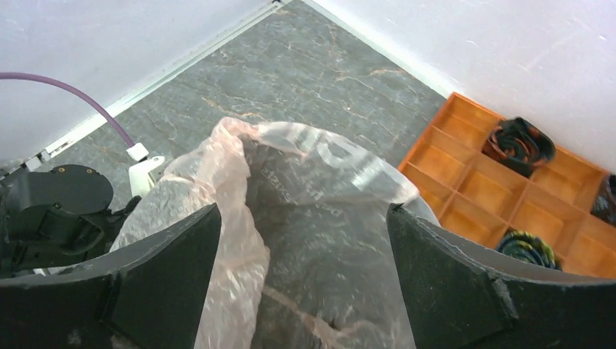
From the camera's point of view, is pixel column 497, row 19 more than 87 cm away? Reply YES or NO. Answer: NO
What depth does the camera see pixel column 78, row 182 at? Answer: about 28.4 cm
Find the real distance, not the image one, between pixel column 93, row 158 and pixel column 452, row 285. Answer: about 63.6 cm
